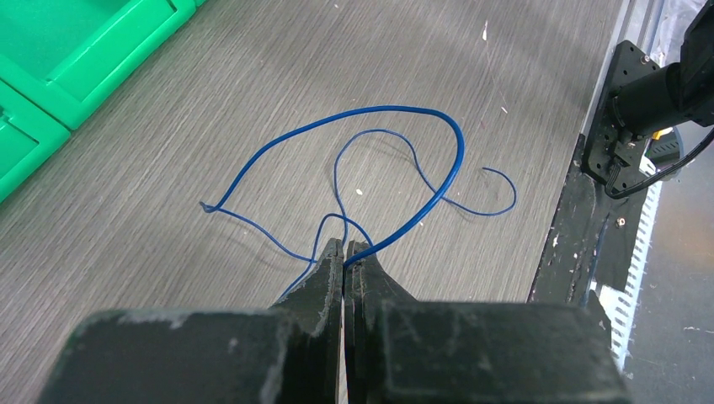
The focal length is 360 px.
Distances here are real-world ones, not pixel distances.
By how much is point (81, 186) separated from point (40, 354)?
106 millimetres

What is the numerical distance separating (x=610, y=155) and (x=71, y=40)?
50.5cm

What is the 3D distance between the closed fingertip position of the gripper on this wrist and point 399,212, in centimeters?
17.0

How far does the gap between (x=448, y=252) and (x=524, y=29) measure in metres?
0.28

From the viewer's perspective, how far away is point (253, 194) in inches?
10.90

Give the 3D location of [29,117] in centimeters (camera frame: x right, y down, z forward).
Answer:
(-18.2, -4.8, 20.1)

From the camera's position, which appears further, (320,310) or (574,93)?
(574,93)

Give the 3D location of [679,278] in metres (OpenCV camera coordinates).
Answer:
(0.369, 0.086, 0.411)

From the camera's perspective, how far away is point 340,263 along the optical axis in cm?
11.3

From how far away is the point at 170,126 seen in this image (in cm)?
26.6

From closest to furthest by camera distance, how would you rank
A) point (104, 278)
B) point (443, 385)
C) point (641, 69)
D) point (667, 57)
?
point (443, 385) → point (104, 278) → point (641, 69) → point (667, 57)

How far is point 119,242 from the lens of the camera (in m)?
0.24

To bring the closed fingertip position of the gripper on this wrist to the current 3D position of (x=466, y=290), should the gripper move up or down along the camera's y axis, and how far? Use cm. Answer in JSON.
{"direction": "down", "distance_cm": 5.9}

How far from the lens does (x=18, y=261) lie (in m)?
0.22

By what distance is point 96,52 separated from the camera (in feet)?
0.72

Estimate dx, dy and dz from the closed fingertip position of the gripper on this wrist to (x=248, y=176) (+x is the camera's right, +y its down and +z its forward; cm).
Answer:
(-7.9, -3.9, 12.9)

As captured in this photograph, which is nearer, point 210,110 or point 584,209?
point 210,110

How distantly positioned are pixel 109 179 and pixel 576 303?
0.42 meters

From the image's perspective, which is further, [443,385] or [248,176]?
[248,176]

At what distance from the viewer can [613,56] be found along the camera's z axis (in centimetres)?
44.6

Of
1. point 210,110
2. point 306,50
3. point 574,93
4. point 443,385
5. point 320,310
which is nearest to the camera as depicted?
point 443,385

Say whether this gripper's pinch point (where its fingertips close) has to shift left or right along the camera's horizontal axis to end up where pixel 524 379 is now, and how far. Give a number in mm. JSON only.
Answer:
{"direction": "right", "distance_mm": 17}

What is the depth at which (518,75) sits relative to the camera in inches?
15.40

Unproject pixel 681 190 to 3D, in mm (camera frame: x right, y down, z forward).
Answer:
(399, -15, 443)

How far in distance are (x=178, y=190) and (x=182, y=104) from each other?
0.07 m

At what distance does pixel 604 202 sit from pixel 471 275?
194mm

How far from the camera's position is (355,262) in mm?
116
